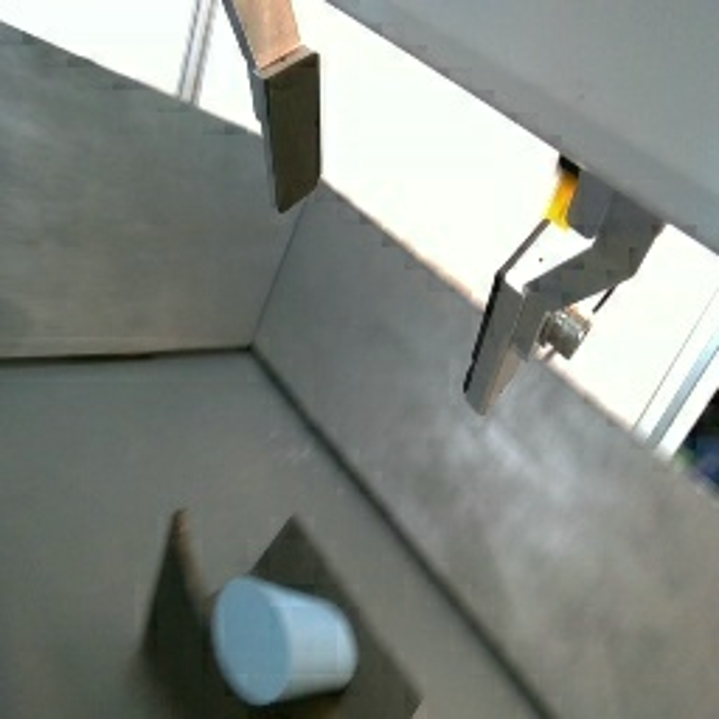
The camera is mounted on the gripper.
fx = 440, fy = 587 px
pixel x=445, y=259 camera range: 0.61 m.
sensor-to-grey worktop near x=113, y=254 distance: 0.40 m.
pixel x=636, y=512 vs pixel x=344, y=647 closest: Pixel x=344, y=647.
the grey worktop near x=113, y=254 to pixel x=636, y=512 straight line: 0.49 m.
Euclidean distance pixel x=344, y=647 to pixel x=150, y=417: 0.22 m.
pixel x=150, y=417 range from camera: 0.37 m.
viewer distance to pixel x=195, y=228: 0.46 m.
